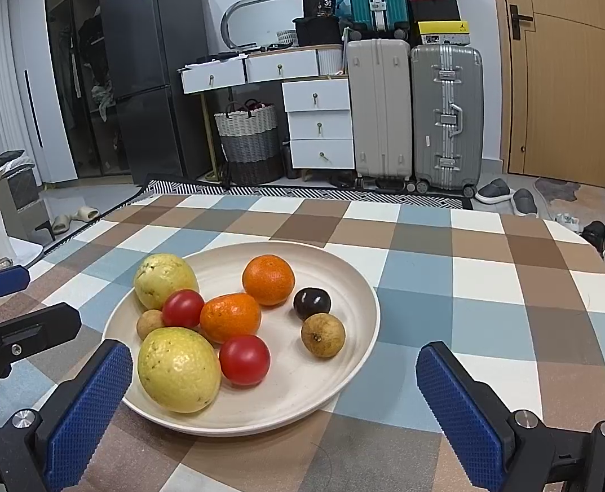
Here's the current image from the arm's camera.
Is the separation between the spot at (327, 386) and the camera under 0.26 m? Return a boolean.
true
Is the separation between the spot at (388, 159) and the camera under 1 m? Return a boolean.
false
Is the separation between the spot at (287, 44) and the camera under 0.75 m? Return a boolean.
false
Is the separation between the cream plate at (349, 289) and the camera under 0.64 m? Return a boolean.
true
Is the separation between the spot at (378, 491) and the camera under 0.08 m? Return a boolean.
false
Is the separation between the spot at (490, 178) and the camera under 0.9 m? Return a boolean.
false
